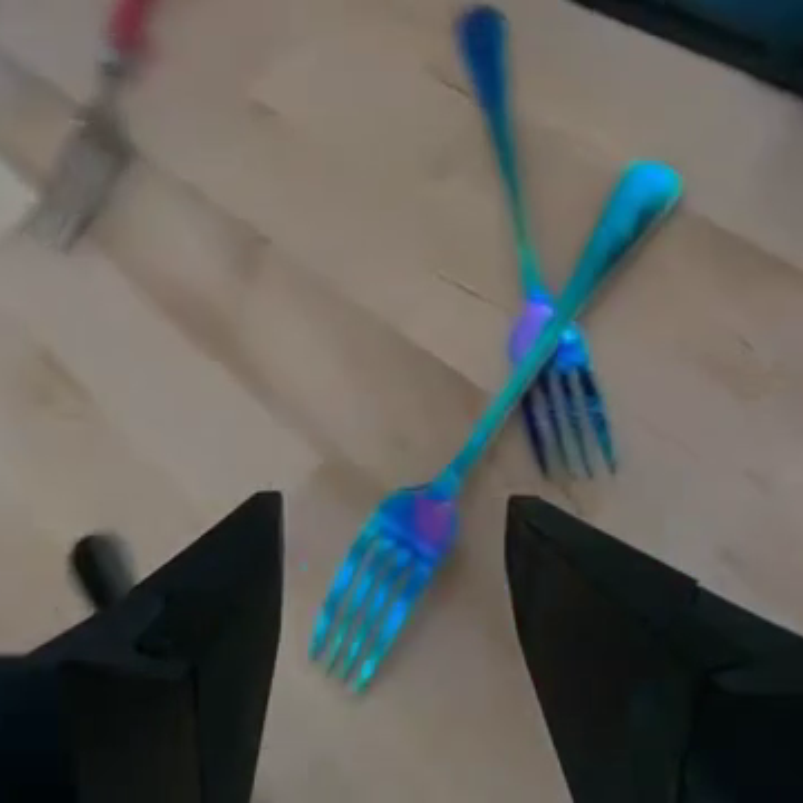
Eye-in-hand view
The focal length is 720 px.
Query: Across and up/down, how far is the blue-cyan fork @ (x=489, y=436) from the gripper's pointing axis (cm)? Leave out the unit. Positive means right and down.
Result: [4, 3]
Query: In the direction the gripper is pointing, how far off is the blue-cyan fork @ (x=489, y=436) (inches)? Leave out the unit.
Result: 5
